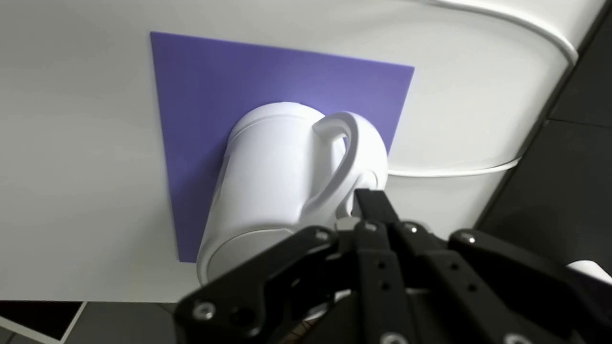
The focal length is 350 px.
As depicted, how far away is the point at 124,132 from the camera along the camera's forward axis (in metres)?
0.395

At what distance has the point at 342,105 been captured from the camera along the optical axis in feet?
1.226

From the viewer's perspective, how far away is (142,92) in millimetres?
368

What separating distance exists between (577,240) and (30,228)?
2.467 ft

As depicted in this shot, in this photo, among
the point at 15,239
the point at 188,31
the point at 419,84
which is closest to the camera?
the point at 188,31

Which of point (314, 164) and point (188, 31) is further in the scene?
point (188, 31)

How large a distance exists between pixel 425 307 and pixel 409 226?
42mm

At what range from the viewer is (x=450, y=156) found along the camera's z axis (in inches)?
16.24

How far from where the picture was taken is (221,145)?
0.404m

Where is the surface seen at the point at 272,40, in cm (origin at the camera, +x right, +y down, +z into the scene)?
(-3.4, -12.7, 33.7)

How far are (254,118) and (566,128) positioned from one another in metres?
0.336

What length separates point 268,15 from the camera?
1.061ft

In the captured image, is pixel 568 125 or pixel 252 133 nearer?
pixel 252 133

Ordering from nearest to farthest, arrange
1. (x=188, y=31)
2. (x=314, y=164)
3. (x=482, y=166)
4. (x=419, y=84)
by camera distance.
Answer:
1. (x=314, y=164)
2. (x=188, y=31)
3. (x=419, y=84)
4. (x=482, y=166)

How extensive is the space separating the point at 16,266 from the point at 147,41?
1.422 feet

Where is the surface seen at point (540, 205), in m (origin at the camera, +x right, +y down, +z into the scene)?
(0.296, 0.041, 0.446)

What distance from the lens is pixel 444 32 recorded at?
332 mm

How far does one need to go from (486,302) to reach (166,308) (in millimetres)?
1769

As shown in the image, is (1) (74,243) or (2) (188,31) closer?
(2) (188,31)

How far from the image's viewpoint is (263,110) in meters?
0.367

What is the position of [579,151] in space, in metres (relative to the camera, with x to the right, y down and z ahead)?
(0.307, -0.025, 0.396)

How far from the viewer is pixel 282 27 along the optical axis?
1.083 feet

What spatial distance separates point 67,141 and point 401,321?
44.7 cm
